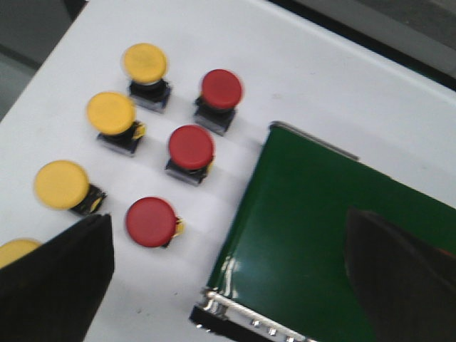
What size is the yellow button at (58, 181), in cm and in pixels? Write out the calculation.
Physical span: about 3.8 cm
Endpoints: (43, 166), (80, 202)
Apparent span = sqrt((80 - 43)^2 + (202 - 166)^2) = 52 px
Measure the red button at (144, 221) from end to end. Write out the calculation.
Physical span: about 3.7 cm
Endpoints: (125, 221), (176, 221)
Apparent span = 176 - 125 = 51 px
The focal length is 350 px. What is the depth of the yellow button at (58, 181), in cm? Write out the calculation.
Distance = focal length * physical span / apparent span = 350 * 3.8 / 52 = 25.6 cm
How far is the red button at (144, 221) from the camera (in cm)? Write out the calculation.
Distance = focal length * physical span / apparent span = 350 * 3.7 / 51 = 25.4 cm
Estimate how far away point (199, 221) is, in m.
0.338
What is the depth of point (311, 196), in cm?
29.1
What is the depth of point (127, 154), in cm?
33.9
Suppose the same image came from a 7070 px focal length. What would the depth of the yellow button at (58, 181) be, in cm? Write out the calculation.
Distance = focal length * physical span / apparent span = 7070 * 3.8 / 52 = 516.7 cm
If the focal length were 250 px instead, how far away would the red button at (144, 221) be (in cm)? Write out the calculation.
Distance = focal length * physical span / apparent span = 250 * 3.7 / 51 = 18.1 cm
